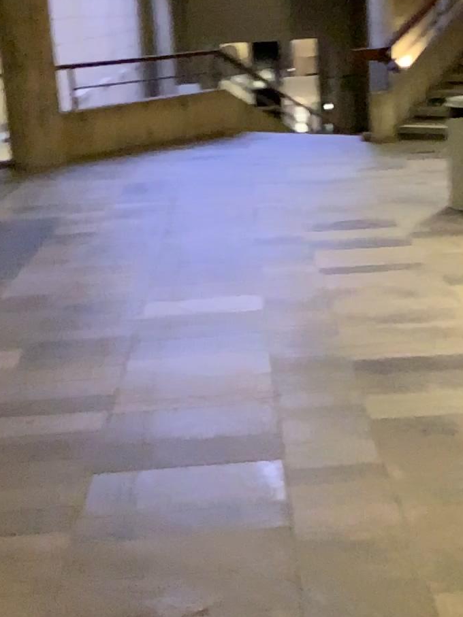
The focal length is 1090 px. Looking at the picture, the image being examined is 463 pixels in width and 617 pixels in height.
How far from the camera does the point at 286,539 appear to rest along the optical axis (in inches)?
113

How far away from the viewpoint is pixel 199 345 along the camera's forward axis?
4501 millimetres

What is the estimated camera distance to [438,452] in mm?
3313

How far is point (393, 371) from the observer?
4055 mm

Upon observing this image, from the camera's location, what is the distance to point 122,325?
4.82m

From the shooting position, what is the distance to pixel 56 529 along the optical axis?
3.03 meters
